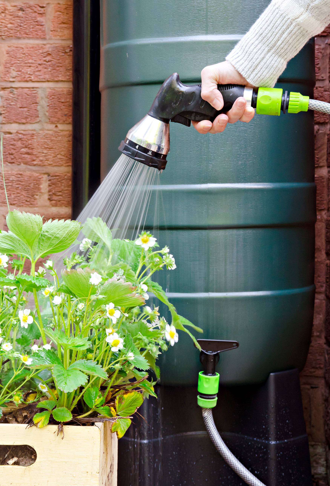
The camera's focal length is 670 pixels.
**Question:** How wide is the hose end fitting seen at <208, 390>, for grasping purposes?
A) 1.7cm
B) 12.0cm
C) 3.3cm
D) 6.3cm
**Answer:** C

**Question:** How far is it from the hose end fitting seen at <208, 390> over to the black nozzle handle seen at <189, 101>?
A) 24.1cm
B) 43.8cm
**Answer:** B

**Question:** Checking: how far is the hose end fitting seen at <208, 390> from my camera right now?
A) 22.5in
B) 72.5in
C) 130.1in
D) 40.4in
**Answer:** D

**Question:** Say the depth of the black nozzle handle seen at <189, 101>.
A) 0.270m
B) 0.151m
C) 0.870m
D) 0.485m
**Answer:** C

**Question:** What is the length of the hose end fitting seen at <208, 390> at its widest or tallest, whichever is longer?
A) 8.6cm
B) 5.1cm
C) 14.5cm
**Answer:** B

